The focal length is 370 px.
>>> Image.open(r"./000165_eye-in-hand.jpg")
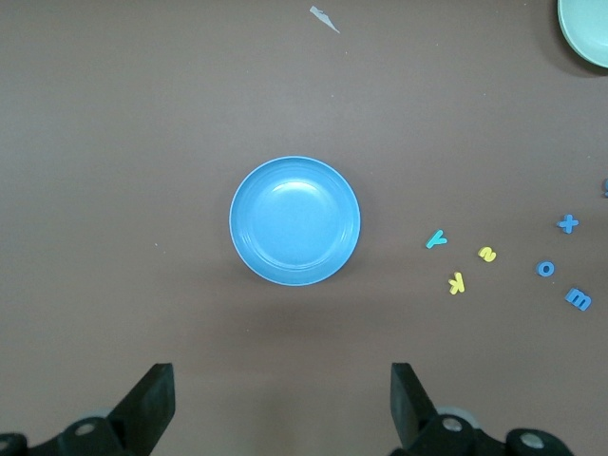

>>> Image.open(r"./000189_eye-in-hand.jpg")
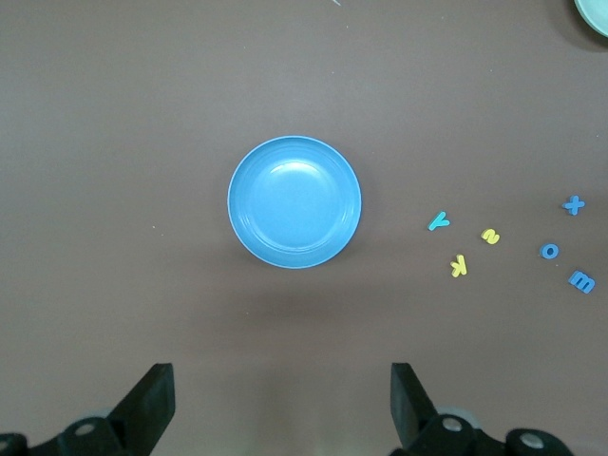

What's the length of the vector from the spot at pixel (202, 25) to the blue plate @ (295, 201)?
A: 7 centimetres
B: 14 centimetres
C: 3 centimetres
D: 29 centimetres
D: 29 centimetres
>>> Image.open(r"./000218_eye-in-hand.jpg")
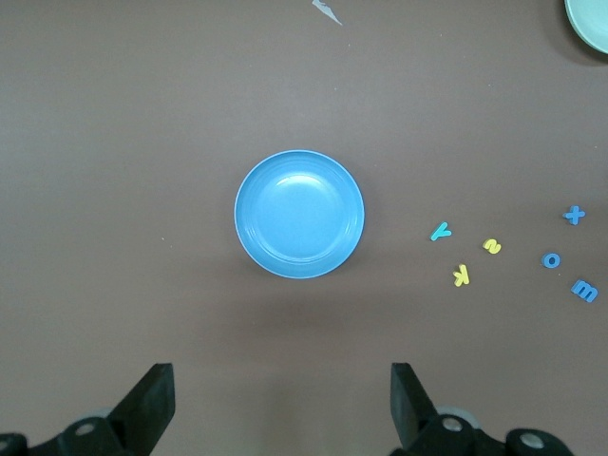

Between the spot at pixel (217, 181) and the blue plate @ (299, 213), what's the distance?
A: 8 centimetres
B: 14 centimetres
B: 14 centimetres
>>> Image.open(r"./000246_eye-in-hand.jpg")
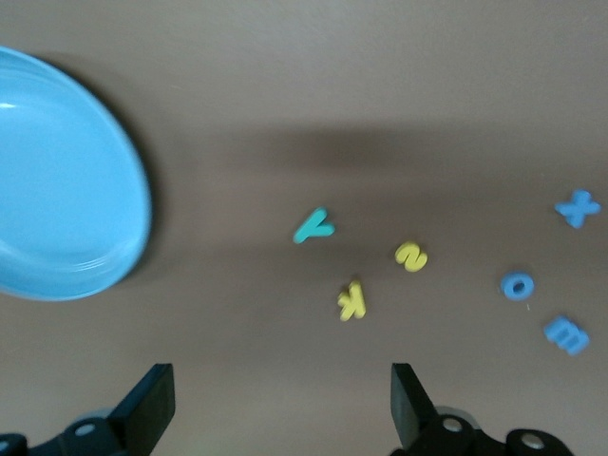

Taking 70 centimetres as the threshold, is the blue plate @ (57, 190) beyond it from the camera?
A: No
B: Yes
A: No
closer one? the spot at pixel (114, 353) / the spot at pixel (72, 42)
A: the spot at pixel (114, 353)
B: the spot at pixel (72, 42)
B: the spot at pixel (72, 42)
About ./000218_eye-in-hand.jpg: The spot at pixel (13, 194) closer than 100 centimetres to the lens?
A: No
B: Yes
B: Yes
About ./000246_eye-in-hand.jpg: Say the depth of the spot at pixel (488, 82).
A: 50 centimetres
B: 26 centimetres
B: 26 centimetres
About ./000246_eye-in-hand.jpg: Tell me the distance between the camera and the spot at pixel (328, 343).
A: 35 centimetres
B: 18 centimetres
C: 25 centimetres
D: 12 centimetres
A: 35 centimetres
